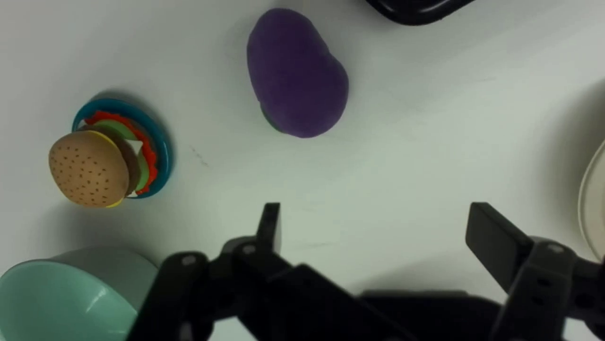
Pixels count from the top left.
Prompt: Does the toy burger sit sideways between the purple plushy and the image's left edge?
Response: yes

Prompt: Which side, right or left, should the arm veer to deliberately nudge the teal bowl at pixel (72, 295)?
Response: left

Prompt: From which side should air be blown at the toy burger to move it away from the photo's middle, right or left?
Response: right

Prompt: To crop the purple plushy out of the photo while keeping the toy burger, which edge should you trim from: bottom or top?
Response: top

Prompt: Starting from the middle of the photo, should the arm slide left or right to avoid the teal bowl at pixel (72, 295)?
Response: right

